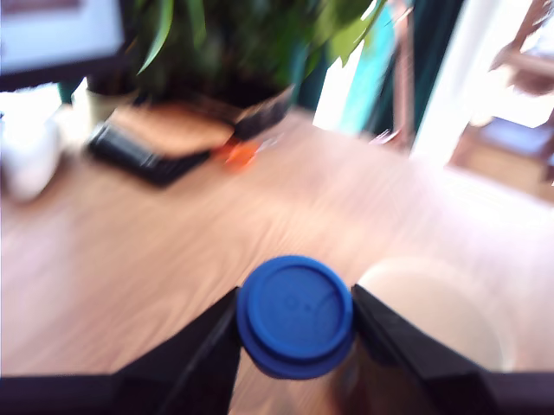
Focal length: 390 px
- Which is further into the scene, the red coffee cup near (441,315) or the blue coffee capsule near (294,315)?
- the red coffee cup
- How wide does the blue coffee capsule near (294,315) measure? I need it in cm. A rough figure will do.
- approx. 3cm
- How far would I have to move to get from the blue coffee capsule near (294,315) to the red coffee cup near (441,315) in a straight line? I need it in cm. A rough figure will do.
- approx. 17cm
